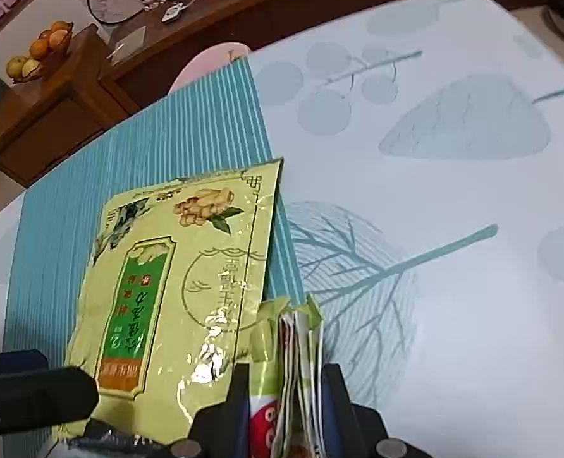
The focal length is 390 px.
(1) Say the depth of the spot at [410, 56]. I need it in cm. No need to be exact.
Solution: Estimated at 20 cm.
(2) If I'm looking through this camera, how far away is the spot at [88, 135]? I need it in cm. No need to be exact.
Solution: 110 cm, roughly.
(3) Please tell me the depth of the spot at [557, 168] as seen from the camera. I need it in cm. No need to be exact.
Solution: It's about 14 cm away.
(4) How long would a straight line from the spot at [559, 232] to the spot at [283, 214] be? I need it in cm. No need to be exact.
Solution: They're about 12 cm apart.
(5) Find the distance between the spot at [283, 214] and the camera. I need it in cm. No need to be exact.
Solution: 18 cm.
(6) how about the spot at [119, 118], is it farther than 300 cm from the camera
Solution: No
